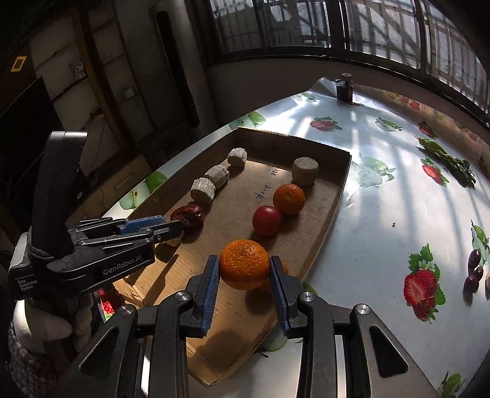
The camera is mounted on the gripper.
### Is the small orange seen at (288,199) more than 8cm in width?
No.

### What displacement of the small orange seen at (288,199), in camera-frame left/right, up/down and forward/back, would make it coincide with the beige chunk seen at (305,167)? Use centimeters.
3.0cm right / 4.1cm up / 2.5cm forward.

